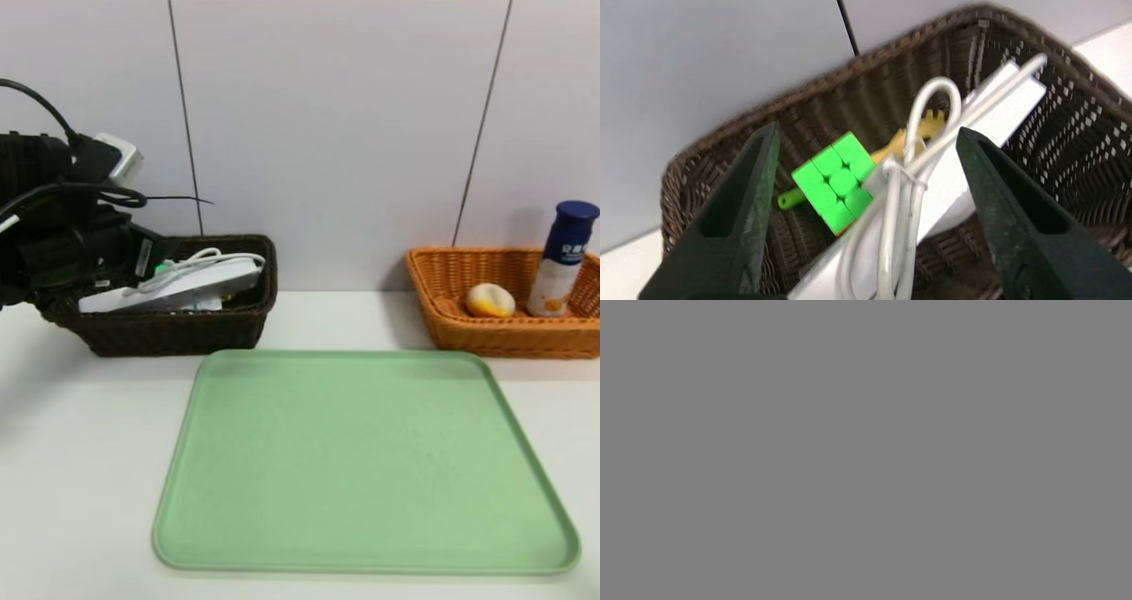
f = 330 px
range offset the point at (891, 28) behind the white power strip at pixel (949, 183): 5.1 cm.
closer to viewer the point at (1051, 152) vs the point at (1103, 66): The point at (1051, 152).
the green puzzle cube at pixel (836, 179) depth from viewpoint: 24.2 cm.
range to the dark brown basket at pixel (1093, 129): 21.5 cm.
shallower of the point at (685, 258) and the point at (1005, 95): The point at (685, 258).
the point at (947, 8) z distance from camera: 26.0 cm.
